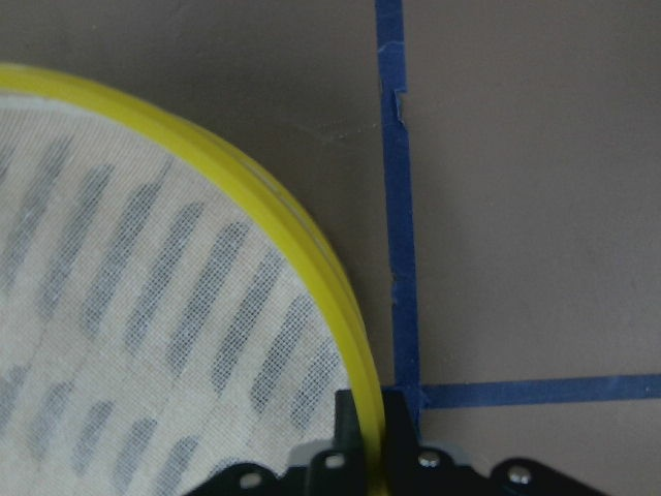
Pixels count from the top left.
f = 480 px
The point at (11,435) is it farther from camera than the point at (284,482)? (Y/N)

Y

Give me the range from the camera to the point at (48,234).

15.5cm

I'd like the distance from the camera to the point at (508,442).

19.3cm

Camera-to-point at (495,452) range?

19.3cm

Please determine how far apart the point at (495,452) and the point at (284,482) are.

11.6cm

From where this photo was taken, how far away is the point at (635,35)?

17.3cm

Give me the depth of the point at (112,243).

15.5cm

